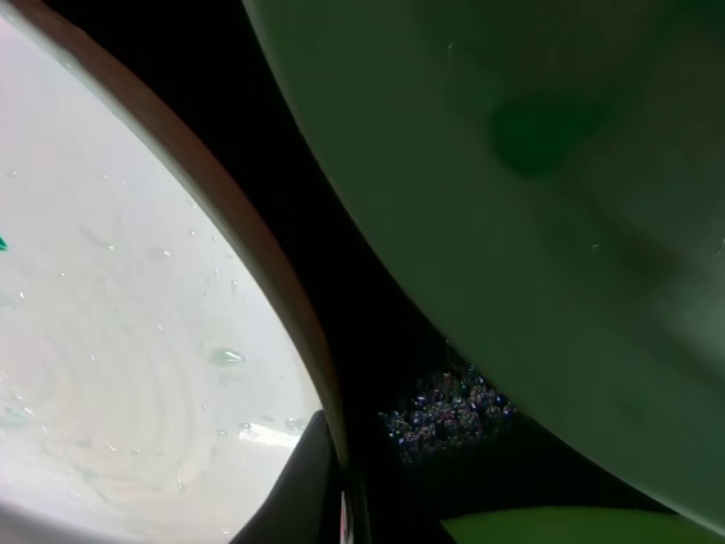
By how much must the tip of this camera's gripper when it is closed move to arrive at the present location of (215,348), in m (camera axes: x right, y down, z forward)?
(-0.024, -0.019, 0.001)

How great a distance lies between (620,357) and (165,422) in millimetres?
96

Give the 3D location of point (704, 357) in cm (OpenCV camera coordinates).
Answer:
(5.5, 1.4, 8.1)

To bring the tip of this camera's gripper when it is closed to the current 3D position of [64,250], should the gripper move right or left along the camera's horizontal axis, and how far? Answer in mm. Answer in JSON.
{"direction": "left", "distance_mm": 53}

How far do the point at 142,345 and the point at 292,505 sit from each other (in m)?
0.06

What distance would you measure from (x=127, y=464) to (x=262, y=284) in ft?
0.25

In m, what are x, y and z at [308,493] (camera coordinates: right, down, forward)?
(-0.007, 0.028, 0.063)

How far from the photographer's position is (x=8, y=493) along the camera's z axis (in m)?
0.15

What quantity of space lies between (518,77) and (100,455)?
13.1 cm

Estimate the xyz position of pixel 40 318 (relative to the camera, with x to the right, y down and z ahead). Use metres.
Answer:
(-0.070, 0.010, 0.103)

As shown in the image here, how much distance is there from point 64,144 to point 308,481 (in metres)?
0.07

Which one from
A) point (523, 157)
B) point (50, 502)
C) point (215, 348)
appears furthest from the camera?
point (50, 502)

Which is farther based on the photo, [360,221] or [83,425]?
[83,425]

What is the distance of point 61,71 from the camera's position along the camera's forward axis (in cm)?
7.2

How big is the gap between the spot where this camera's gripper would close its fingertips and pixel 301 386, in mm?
14

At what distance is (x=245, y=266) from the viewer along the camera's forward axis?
0.08m

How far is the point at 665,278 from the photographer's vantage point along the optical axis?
75 millimetres

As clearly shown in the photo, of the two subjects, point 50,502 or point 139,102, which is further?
point 50,502

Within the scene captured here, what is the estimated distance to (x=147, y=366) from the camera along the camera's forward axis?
0.10 m

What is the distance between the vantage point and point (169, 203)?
3.19 inches

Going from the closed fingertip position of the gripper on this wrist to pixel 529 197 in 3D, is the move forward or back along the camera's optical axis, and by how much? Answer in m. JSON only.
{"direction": "back", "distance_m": 0.022}

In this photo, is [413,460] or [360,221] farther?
[413,460]

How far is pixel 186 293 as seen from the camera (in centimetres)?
9.0

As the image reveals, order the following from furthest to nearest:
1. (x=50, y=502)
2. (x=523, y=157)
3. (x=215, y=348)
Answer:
1. (x=50, y=502)
2. (x=215, y=348)
3. (x=523, y=157)

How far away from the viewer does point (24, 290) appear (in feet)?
0.33

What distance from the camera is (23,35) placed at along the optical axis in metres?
0.07
